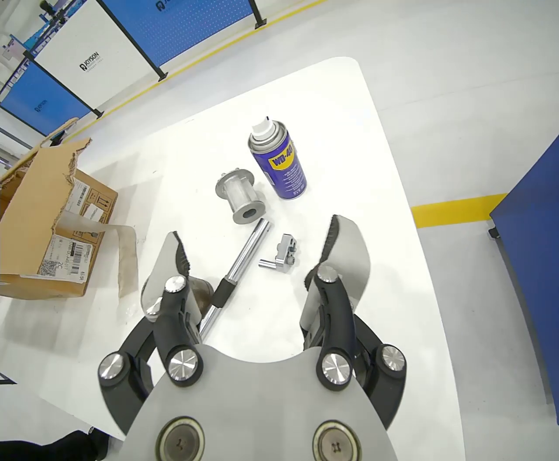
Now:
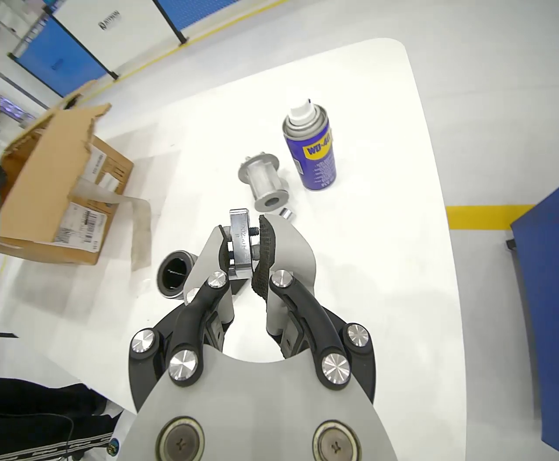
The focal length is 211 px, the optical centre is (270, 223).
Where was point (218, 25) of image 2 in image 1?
[195, 59]
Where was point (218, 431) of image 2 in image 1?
on the gripper
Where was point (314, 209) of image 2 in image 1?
[290, 216]
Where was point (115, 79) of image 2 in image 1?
[99, 116]
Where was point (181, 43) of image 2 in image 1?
[161, 78]
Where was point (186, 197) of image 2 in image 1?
[169, 219]
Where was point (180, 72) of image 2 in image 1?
[162, 104]
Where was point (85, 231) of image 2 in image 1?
[72, 263]
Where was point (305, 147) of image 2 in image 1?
[270, 159]
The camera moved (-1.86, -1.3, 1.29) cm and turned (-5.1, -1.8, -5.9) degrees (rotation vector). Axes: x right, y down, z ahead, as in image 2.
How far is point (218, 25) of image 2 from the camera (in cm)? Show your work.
Same point in image 1: (195, 59)
Lens distortion: too large to triangulate
Estimated depth ≈ 234.4 cm
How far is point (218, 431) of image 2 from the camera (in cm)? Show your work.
Same point in image 1: it moves with the camera, so can't triangulate
Estimated depth ≈ 4.7 cm
